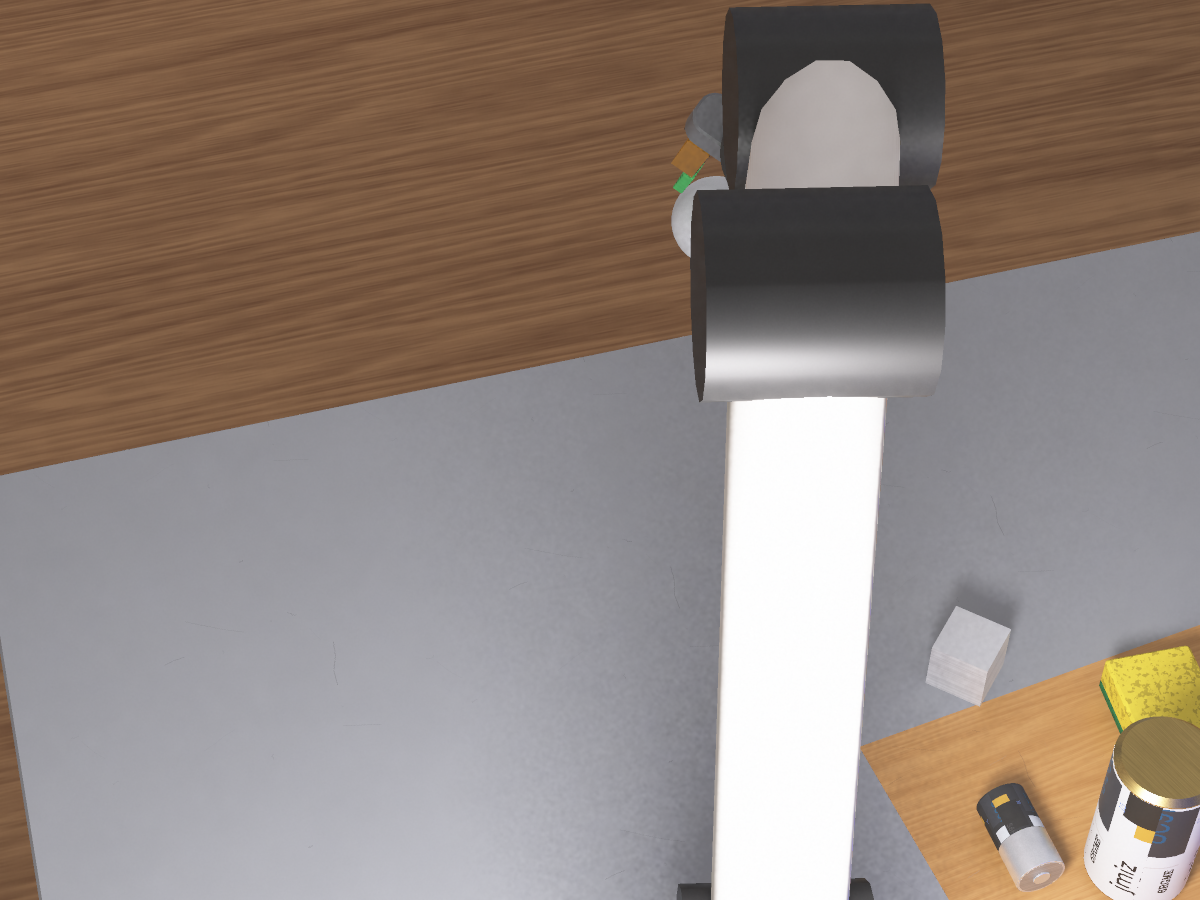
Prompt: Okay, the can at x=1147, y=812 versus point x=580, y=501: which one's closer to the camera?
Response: the can at x=1147, y=812

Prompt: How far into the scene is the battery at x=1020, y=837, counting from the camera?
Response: 5.1 feet

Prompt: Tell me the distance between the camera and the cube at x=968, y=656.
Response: 5.3 feet

